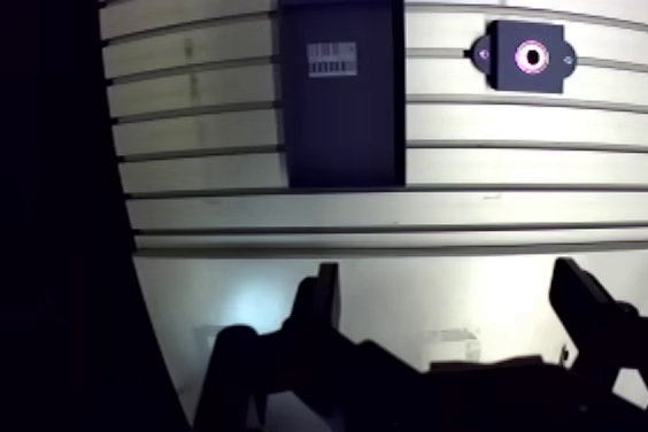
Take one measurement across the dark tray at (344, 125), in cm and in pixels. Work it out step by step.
Physical size ≈ 12.7 cm
Edge pixels: (280, 94), (405, 94)
Size in pixels = 405 - 280 = 125 px
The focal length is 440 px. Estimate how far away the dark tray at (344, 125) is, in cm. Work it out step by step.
Depth = focal length * physical size / size in pixels = 440 * 12.7 / 125 = 44.7 cm
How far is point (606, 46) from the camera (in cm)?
42.0
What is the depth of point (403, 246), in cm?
52.3
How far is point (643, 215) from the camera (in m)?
0.494
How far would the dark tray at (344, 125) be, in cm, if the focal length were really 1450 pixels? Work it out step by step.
Depth = focal length * physical size / size in pixels = 1450 * 12.7 / 125 = 147.3 cm
